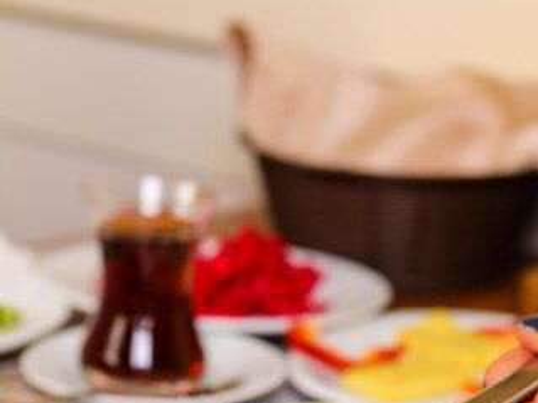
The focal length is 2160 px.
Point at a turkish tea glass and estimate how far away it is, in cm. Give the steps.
Location: (145, 287)
Edge pixels: (140, 392), (152, 176)
Apparent span = √((152 − 140)² + (392 − 176)²) = 216 px
Actual span ≈ 10.3 cm
Distance = focal length × actual span ÷ apparent span = 2160 × 10.3 ÷ 216 = 103.0 cm
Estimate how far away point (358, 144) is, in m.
1.245
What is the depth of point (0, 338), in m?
1.079
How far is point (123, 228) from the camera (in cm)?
103.3
